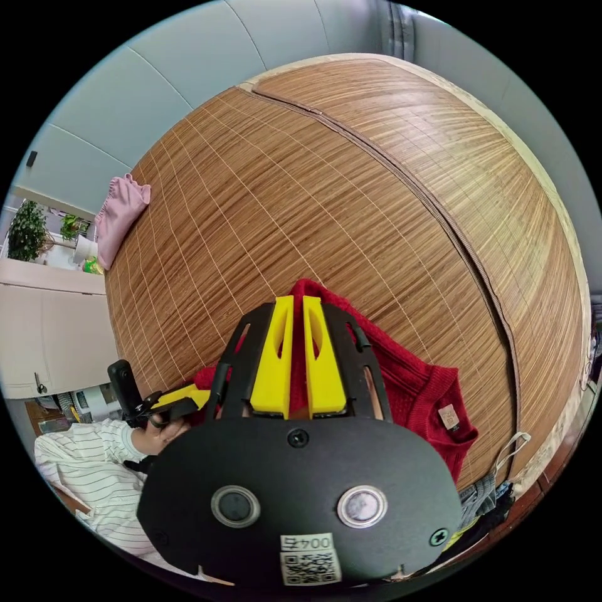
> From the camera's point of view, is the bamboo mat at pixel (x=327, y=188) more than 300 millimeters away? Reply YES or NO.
NO
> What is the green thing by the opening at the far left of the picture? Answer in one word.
Plant
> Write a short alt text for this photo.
A black gripper with yellow fingers reaches over a red knitted garment on a brown woven mat.
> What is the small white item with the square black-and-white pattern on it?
It is a label with a QR code stuck on the black gripper.
